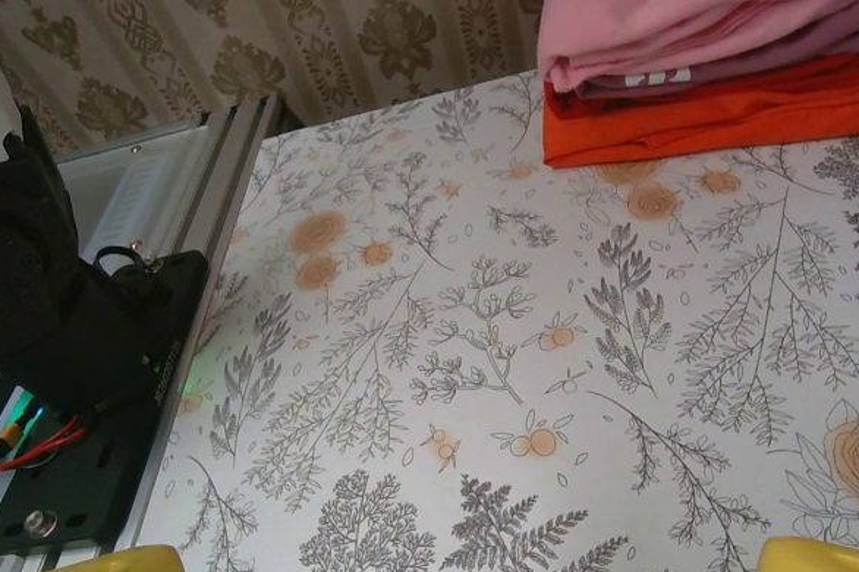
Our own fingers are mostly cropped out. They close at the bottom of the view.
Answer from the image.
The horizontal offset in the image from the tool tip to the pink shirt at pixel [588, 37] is 6.5 cm to the right.
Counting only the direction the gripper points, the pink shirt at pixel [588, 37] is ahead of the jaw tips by 26.4 cm.
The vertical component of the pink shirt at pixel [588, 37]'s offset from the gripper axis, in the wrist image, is 9.5 cm up.
